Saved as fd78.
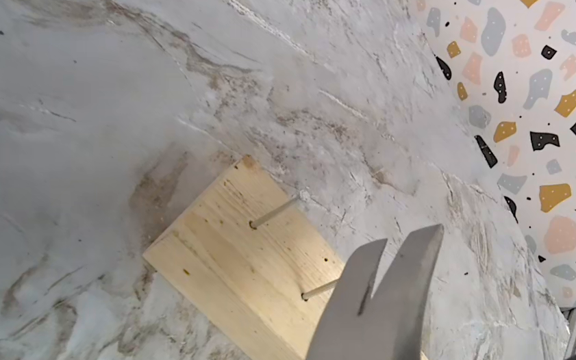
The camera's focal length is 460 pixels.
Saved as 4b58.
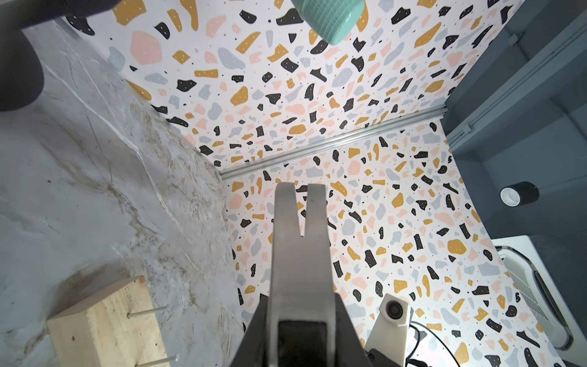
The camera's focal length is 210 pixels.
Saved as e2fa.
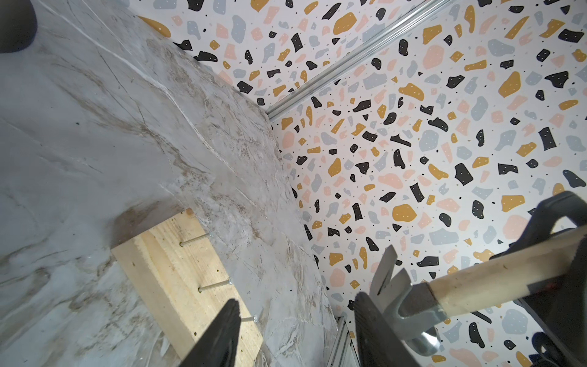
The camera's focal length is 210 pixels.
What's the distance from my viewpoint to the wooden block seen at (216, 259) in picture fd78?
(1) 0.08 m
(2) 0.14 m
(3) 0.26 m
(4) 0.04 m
3
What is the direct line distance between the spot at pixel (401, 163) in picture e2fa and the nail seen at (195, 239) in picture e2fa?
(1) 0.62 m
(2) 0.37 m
1
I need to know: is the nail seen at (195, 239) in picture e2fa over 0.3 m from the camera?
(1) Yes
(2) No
2
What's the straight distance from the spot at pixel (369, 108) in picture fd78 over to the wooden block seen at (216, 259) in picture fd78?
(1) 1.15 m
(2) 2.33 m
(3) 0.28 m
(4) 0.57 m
3
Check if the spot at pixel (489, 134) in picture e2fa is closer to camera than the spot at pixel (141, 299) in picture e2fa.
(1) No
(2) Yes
1
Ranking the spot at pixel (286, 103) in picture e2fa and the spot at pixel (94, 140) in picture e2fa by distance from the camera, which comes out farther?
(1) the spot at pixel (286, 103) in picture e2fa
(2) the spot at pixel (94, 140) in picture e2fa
1
